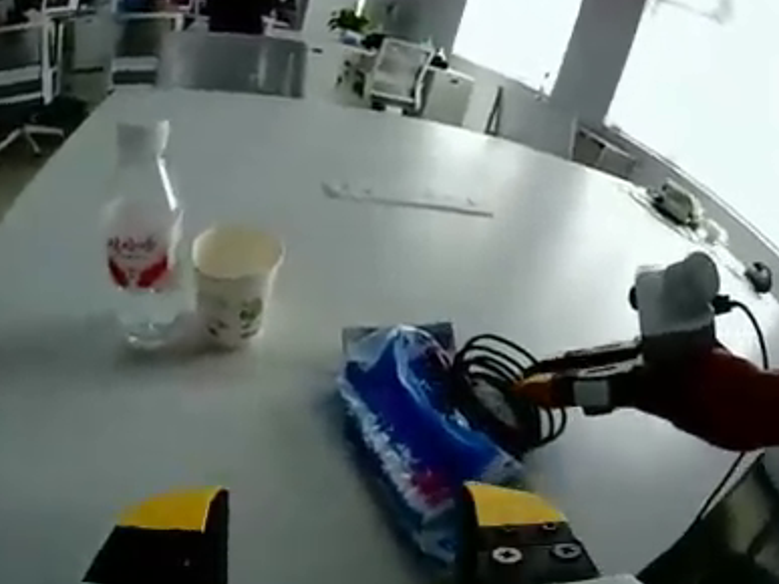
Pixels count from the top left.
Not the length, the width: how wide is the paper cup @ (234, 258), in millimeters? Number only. 52
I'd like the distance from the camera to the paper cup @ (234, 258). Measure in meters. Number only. 0.329
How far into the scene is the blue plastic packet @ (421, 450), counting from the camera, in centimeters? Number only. 26.6
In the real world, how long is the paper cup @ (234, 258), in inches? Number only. 3.7
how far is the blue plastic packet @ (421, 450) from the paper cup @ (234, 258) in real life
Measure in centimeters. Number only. 20.1
